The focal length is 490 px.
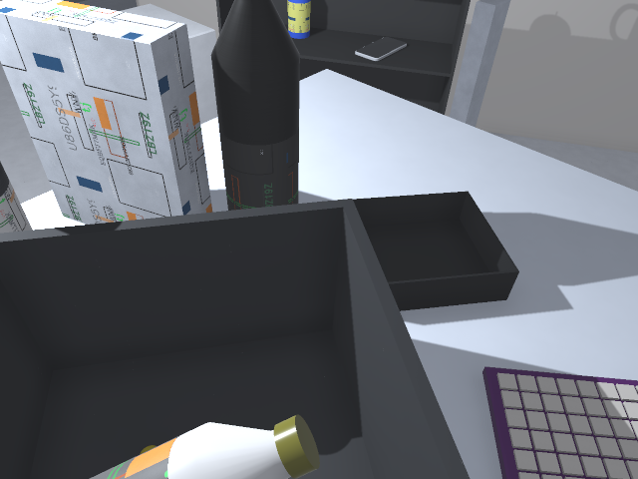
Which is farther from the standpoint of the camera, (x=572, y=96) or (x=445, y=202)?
(x=572, y=96)

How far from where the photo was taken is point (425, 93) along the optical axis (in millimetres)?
1440

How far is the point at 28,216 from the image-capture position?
0.651 metres

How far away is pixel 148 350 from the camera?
1.594ft

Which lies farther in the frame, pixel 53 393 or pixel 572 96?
pixel 572 96

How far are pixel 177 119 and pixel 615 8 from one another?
2.501 metres

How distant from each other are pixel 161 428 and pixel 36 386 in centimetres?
11.7

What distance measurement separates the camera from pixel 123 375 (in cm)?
47.5

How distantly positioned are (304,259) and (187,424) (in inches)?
7.13

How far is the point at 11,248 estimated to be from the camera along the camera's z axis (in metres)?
0.373

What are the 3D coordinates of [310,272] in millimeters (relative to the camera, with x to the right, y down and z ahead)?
(-8, 31, 459)

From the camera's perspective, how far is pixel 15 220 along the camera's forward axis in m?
0.463

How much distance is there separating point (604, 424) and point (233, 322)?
355mm

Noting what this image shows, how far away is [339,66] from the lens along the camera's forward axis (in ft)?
4.737

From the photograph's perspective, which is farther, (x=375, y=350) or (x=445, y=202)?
(x=445, y=202)

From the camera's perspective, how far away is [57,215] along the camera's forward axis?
654 mm

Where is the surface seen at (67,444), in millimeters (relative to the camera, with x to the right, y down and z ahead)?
(-217, 177, 423)
